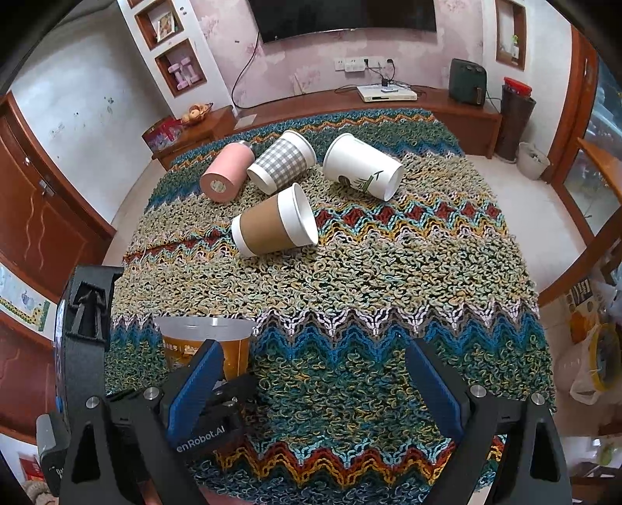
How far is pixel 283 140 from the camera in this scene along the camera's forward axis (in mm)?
302

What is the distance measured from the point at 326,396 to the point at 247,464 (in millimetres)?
113

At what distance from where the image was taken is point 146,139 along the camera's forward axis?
1005mm

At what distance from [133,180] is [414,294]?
2786 mm

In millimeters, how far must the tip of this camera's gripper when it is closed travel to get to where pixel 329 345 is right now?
101

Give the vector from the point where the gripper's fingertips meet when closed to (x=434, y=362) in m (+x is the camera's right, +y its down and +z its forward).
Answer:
(0.048, 0.000, -0.044)

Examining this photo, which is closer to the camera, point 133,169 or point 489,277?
point 489,277

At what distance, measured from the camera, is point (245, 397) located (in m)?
0.15

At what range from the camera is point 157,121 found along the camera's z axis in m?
1.98

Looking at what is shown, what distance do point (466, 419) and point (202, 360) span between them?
104mm

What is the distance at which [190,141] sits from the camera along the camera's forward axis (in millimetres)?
1091

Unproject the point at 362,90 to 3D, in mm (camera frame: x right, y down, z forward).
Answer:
(286, -1091, 1097)

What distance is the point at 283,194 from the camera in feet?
0.78

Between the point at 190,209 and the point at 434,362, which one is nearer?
the point at 434,362

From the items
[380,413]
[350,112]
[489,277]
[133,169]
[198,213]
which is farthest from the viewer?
[133,169]

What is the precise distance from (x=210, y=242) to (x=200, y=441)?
285 mm

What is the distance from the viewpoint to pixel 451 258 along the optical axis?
0.23 metres

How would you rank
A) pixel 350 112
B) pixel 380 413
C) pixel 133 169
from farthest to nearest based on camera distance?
pixel 133 169, pixel 350 112, pixel 380 413

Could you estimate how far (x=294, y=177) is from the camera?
1.148ft

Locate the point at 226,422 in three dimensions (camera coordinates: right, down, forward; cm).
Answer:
(-4.9, 8.2, 10.9)

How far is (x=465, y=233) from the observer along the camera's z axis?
0.25 metres

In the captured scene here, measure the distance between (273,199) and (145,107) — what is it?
3034 millimetres

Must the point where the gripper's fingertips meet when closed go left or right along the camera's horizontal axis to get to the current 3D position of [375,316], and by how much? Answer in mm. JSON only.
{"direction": "right", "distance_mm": 58}

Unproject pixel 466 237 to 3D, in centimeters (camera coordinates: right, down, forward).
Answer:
(18.0, -4.3, 24.3)

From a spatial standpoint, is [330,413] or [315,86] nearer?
[330,413]

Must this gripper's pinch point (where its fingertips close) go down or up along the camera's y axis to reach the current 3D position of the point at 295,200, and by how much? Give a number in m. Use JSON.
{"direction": "up", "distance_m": 0.108}

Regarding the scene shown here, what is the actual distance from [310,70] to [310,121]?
1198 millimetres
